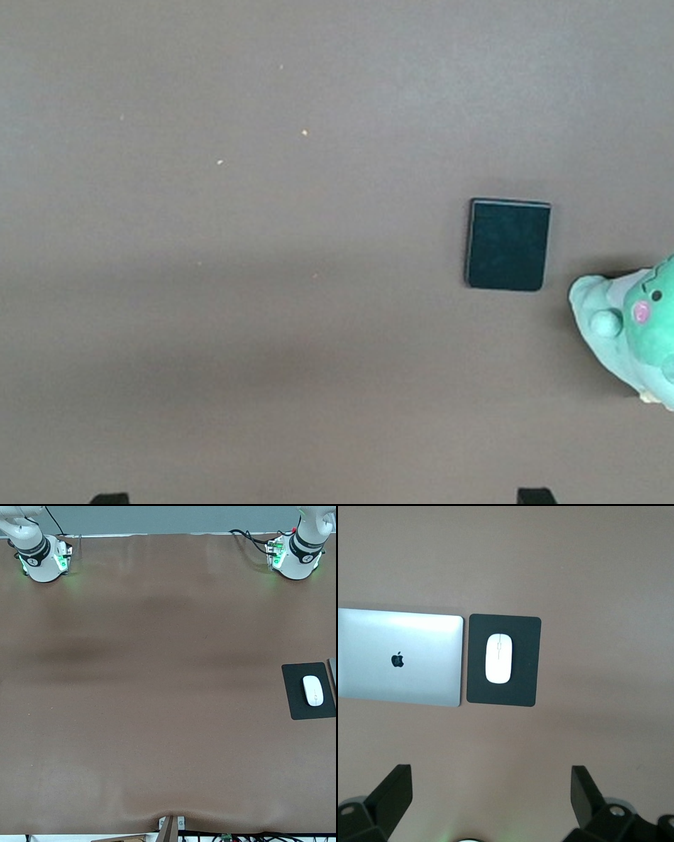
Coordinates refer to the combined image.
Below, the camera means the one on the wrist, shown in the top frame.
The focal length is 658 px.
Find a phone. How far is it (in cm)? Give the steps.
Location: (508, 242)
Endpoints: (502, 289), (510, 200)
Size in pixels = √((510 − 502)² + (289 − 200)²) = 89 px
Actual size ≈ 8.4 cm
Distance from the camera = focal length × actual size / size in pixels = 658 × 8.4 / 89 = 62.1 cm
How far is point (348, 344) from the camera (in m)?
0.63
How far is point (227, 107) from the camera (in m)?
0.60
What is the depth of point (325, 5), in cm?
58.5
